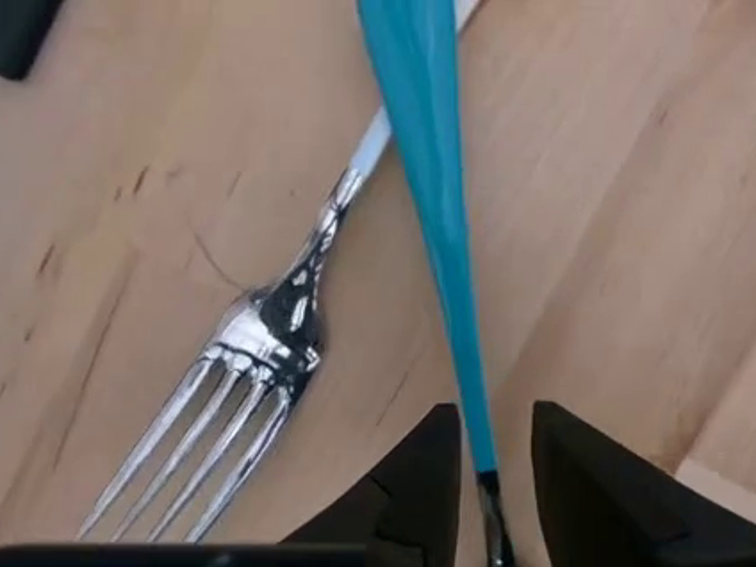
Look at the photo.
Input: For a person standing opposite the camera and facing it, which side of the blue-handled fork at pixel column 430, row 198 is the orange-handled fork at pixel column 264, row 357 on from their point of view, right or left?
1. left
2. right
Output: 2. right
Input: Suppose a toss meant for the orange-handled fork at pixel column 264, row 357 hit the blue-handled fork at pixel column 430, row 198 instead. Did it go wide to the right or left of the target, as seen by the camera?
1. right
2. left
Output: 1. right
Input: Rotate this image 180 degrees: would the blue-handled fork at pixel column 430, row 198 then appear higher than the orange-handled fork at pixel column 264, row 357?
1. yes
2. no
Output: 2. no
